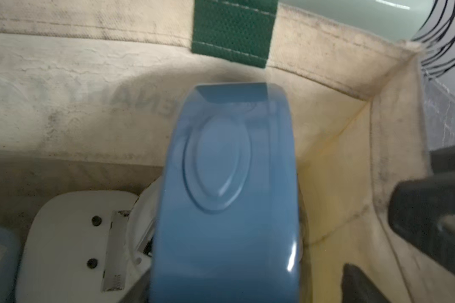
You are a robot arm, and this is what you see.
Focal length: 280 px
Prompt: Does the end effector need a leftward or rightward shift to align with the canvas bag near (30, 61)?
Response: Left.

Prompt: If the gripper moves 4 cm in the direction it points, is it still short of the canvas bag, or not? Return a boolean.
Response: True

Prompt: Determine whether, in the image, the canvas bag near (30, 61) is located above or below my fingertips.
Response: Above.

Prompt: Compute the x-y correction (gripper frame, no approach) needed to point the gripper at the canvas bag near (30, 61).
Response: Left by 9.6 cm and up by 5.2 cm.

